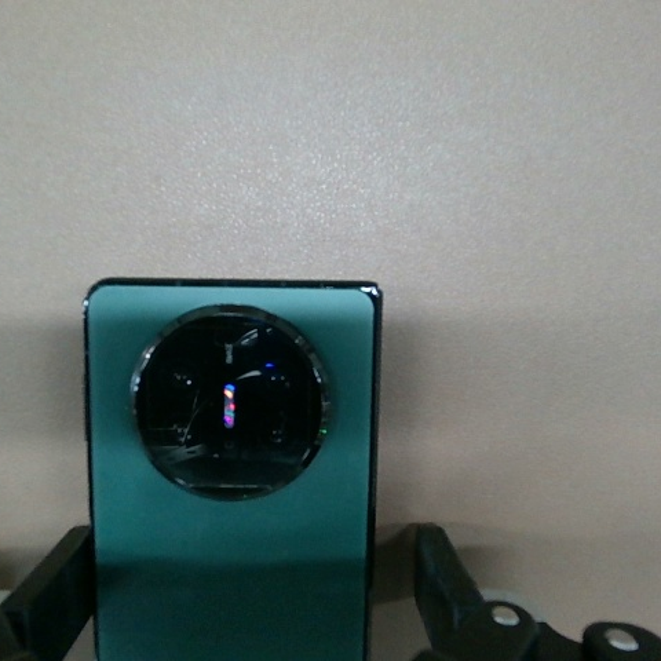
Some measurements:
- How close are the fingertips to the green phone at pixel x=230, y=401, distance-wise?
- ~62 millimeters.
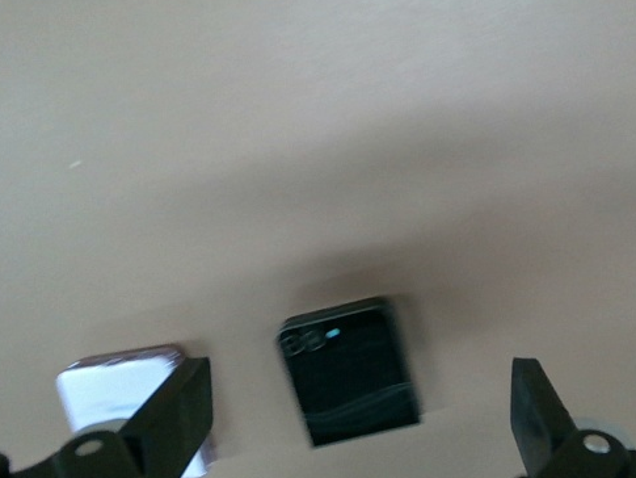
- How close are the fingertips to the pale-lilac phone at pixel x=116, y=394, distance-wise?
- ~223 millimeters.
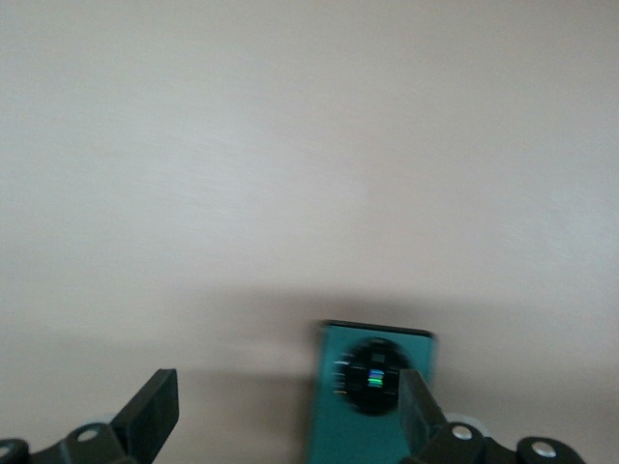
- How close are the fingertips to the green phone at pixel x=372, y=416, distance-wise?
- ~65 millimeters.
